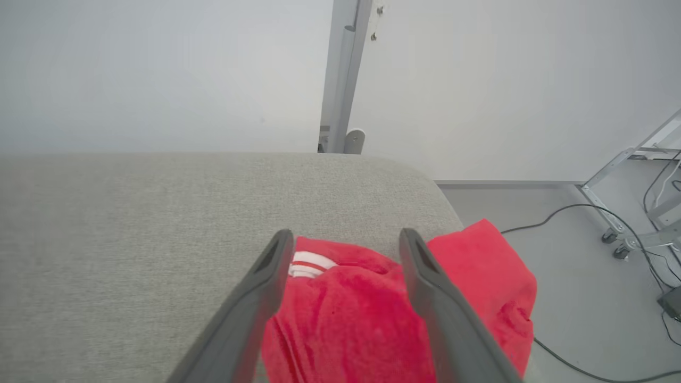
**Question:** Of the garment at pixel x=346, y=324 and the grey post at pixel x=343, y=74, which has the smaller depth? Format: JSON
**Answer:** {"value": "garment"}

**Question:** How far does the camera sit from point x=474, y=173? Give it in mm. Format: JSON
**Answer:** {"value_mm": 887}

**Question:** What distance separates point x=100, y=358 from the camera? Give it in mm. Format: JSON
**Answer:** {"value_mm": 178}

